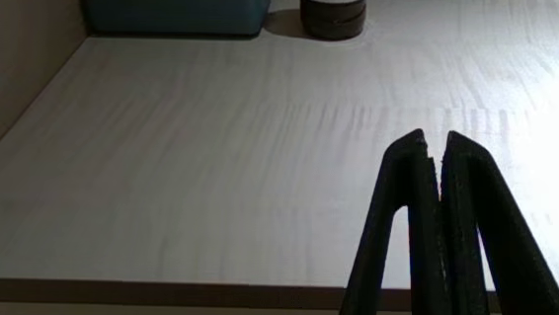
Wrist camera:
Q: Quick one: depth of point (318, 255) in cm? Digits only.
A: 39.5
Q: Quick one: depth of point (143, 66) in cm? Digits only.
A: 60.7
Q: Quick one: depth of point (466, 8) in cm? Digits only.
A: 69.4
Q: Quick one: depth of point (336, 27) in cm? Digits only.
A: 62.5
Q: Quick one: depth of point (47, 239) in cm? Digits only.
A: 42.7
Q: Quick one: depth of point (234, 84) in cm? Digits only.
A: 57.2
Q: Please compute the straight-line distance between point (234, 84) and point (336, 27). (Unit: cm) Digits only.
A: 12.4
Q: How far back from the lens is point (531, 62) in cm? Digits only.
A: 58.3
